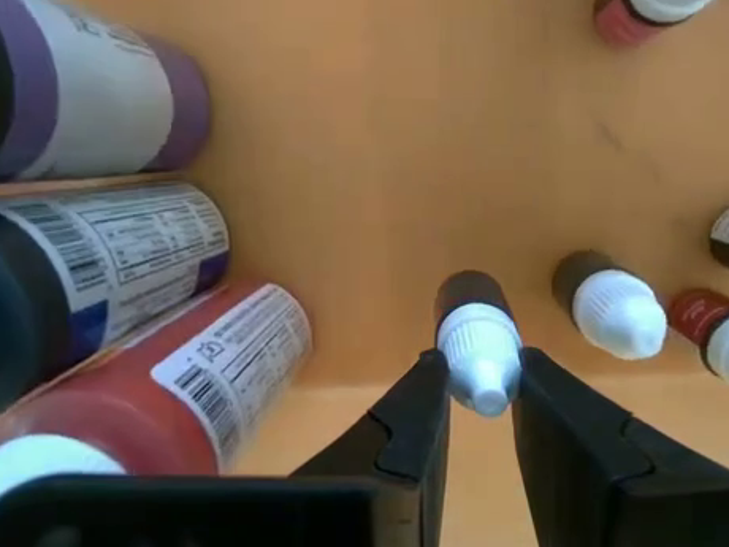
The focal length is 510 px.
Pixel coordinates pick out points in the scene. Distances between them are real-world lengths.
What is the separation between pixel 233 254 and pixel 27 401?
7.5 cm

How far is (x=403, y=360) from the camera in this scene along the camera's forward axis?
155mm

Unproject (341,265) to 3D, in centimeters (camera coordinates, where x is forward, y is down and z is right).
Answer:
(15.1, -0.2, -0.6)

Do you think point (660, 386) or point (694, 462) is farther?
point (660, 386)

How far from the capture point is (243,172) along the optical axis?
0.149 meters

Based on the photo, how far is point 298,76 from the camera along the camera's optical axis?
141mm

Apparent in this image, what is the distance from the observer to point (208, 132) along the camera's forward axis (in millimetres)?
147

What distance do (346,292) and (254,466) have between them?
2.66 inches

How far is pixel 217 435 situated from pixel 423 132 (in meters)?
0.092

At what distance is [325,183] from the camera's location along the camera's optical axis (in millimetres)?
146

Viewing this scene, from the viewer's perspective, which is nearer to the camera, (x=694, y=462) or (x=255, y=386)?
(x=694, y=462)

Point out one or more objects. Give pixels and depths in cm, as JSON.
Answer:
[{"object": "dark dropper bottle", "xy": [473, 333], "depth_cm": 10.1}]

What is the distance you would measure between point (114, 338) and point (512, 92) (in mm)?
110

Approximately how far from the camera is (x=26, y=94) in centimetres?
8.3

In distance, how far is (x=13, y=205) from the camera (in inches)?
3.57

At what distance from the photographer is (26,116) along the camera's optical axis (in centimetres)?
8.3

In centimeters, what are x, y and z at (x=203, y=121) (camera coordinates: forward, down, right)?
(13.9, -4.0, -4.1)

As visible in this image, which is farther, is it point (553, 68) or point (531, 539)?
point (531, 539)
